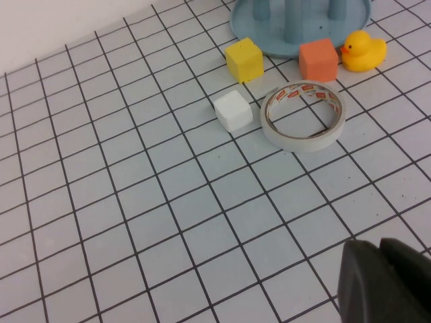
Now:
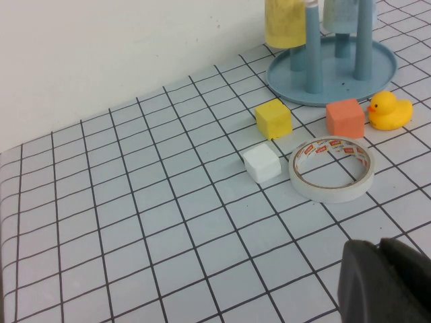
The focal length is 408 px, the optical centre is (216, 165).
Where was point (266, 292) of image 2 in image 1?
[239, 245]
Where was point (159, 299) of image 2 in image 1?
[135, 255]
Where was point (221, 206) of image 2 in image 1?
[193, 157]
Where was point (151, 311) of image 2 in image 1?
[128, 268]
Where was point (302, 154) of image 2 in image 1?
[273, 100]
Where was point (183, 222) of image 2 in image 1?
[155, 175]
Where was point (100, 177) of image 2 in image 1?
[63, 127]
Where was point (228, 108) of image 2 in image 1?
[196, 45]
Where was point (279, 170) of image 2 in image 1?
[250, 118]
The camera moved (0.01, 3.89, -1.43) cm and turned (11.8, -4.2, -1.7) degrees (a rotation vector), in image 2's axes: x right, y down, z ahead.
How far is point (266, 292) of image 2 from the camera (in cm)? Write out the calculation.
In image 1: (239, 245)
Lens distortion: small
Without the rotation = (239, 245) rotated by (-11.8, 4.2, 1.7) degrees = (268, 339)
Shift in y = 339 - 292 = 47 px
Pixels from centre = 339 - 165 = 174 px
Depth = (focal length × move down - pixels from centre × move ahead) / shift = (408 × 3.89 - 174 × (-1.43)) / 47 = (1587.12 - (-248.82)) / 47 = 1835.94 / 47 = 39.1 cm
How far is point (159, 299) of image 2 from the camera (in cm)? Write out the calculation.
In image 1: (135, 255)
Lens distortion: small
Without the rotation = (135, 255) rotated by (-11.8, 4.2, 1.7) degrees = (157, 345)
Shift in y = 345 - 299 = 46 px
Pixels from centre = 345 - 165 = 180 px
Depth = (focal length × move down - pixels from centre × move ahead) / shift = (408 × 3.89 - 180 × (-1.43)) / 46 = (1587.12 - (-257.4)) / 46 = 1844.52 / 46 = 40.1 cm
